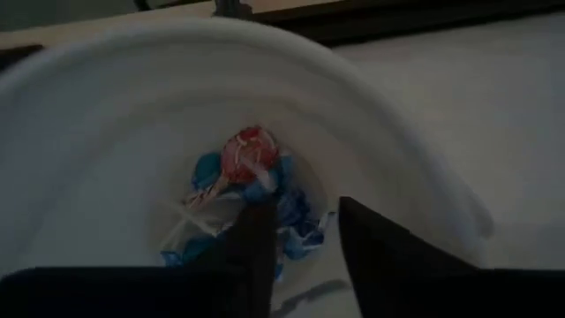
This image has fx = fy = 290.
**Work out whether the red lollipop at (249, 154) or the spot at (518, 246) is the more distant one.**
Looks like the spot at (518, 246).

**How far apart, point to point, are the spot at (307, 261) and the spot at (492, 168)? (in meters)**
Estimated: 0.136 m.

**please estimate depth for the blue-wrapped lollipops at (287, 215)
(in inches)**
Maybe 6.4 in.

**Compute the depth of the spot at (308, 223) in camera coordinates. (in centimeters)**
The camera is 16.7 cm from the spot at (308, 223).

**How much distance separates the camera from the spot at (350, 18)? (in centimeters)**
Depth: 17.4 cm.

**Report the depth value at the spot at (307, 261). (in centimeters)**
Its depth is about 18.1 cm.

